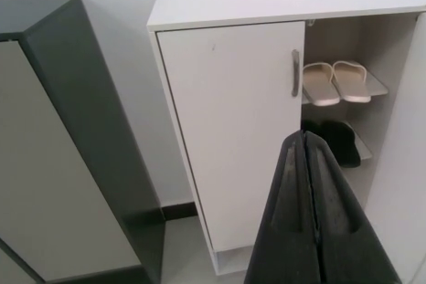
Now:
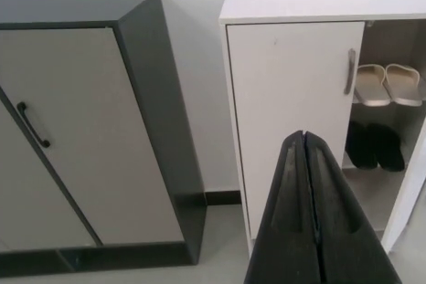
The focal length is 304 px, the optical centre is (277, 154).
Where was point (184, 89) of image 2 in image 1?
[123, 101]
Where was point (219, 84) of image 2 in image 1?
[163, 93]
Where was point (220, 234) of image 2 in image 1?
[182, 250]
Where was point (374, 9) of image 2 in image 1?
[312, 8]
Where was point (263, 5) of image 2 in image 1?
[197, 7]
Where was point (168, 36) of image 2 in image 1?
[98, 45]
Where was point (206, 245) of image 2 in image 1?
[167, 264]
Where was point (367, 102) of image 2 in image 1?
[316, 102]
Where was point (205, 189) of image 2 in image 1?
[161, 204]
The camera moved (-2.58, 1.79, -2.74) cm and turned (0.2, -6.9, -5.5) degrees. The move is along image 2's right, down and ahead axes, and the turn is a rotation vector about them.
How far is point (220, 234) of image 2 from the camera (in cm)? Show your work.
Match in image 1: (182, 250)
Lens distortion: small
Without the rotation = (182, 250) rotated by (-0.2, 6.9, 5.5) degrees = (212, 241)
Shift in x = 212 - 220 = -8 px, too small to triangulate
Depth by eye ~ 112.4 cm
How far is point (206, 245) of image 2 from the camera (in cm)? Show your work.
Match in image 1: (167, 264)
Lens distortion: small
Without the rotation = (167, 264) rotated by (-0.2, 6.9, 5.5) degrees = (197, 252)
Shift in x = 197 - 206 = -9 px, too small to triangulate
Depth by eye ~ 109.4 cm
